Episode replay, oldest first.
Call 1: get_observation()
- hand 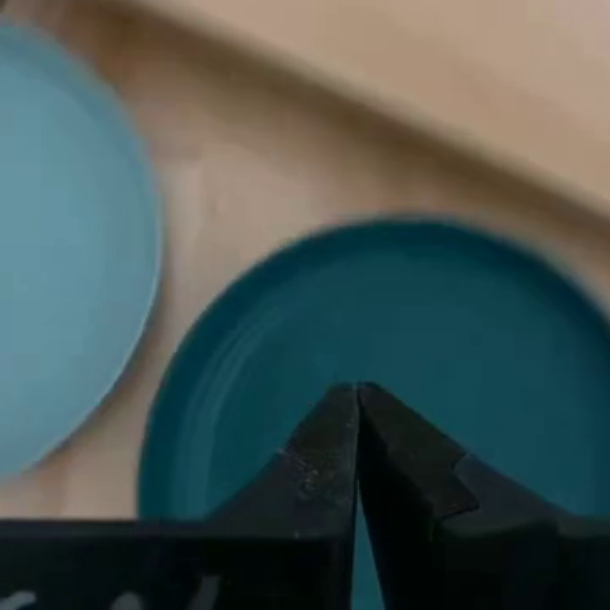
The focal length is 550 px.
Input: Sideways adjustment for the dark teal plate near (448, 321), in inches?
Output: right 1.8 in
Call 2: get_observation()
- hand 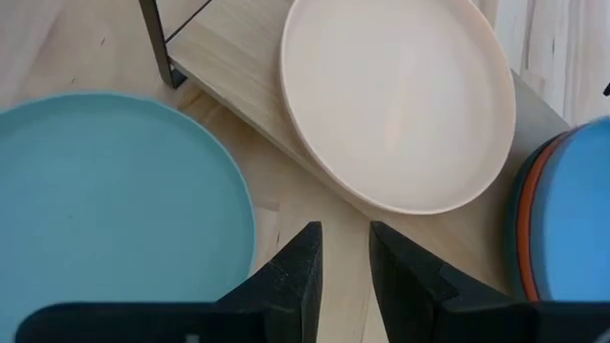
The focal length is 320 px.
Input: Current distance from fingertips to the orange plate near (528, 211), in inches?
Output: 7.0 in
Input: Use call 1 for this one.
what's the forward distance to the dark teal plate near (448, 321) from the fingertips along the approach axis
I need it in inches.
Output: 4.7 in
